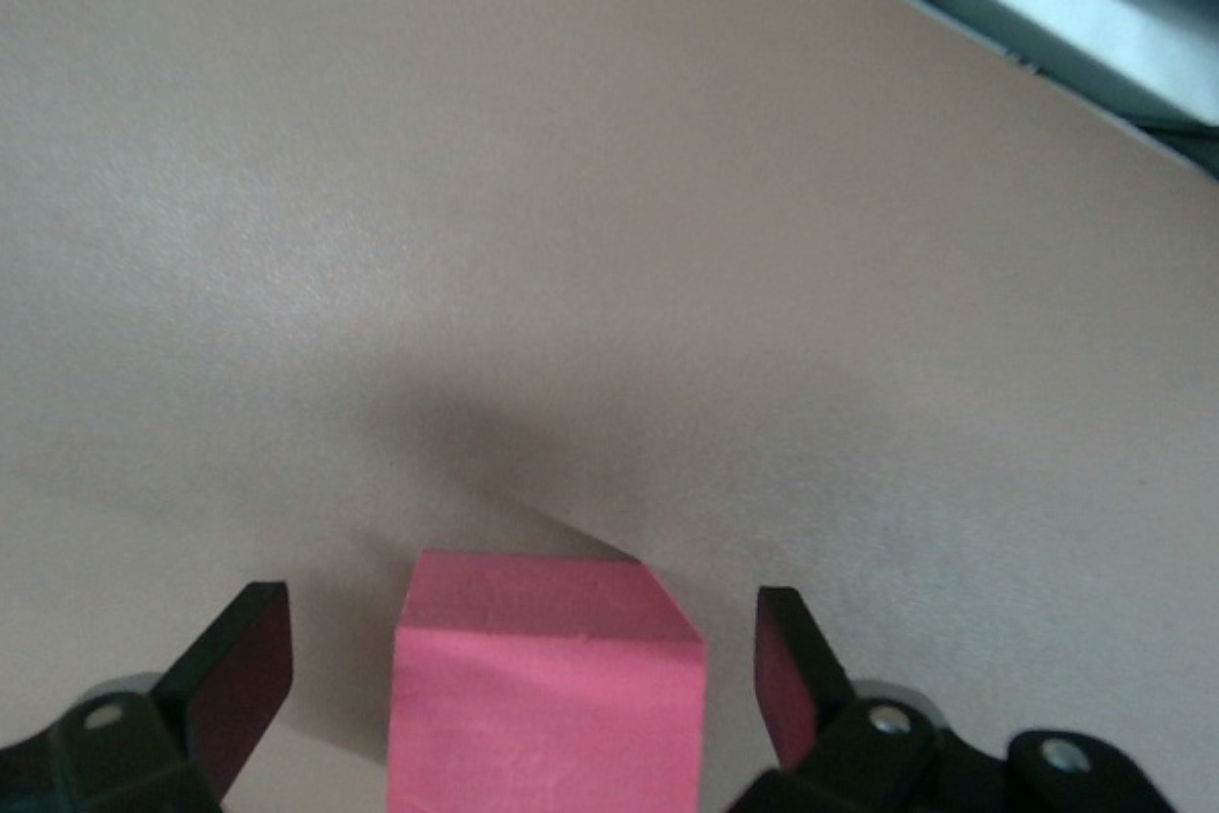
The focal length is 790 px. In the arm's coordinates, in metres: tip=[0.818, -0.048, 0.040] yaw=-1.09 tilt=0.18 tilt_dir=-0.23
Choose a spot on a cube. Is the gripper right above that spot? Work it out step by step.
Cube: pixel (546, 687)
Going straight down, the gripper lands at: (522, 631)
Error right in the picture ≈ 0.004 m
Error up in the picture ≈ -0.005 m
Picture right, in the arm's axes = (cos(yaw), sin(yaw)) = (cos(-1.09), sin(-1.09)) = (0.462, -0.887)
Picture up, in the arm's axes = (-sin(yaw), cos(yaw)) = (0.887, 0.462)
Move = error right · picture right + error up · picture up = 0.004 · (0.462, -0.887) + (-0.005) · (0.887, 0.462) = (-0.003, -0.006) m
Goal = tip + move = (0.818, -0.048) + (-0.003, -0.006) = (0.815, -0.054) m
Length of the move = √((-0.003)² + (-0.006)²) = 0.007 m
Lined up (within 0.02 m)? 0.007 < 0.02, so yes
